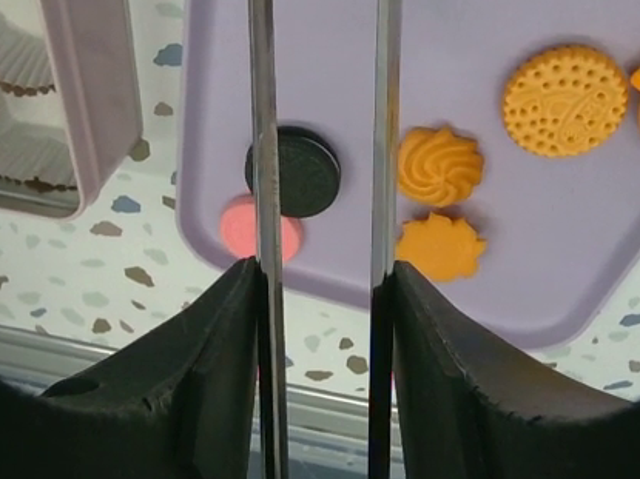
Operator: If a hook dragged the orange swirl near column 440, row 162 horizontally until it reached the nearer side edge of the picture, would it move right or left?
Robot: Right.
Operator: Which side of the black cookie near column 307, row 160, left or right in the camera view, faces away from the orange swirl?
Robot: Left.
Operator: From the camera's view, which way should the gripper move to reach the orange cookie near column 563, row 108: right or left?
Robot: Right.
Operator: Suppose a fan blew on the orange cookie near column 563, row 108 from the side that faces the centre of the picture. Which way would it get pushed, left or right?
Robot: Right.
